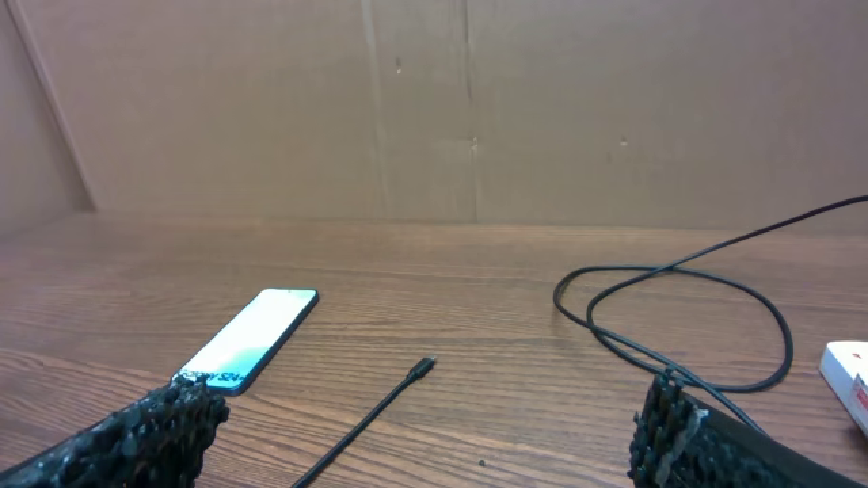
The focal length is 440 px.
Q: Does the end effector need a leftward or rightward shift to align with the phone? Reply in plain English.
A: In this image, the phone sits on the gripper's left.
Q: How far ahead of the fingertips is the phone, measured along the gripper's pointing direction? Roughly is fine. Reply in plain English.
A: The approach-axis offset between the TCP and the phone is 26cm.
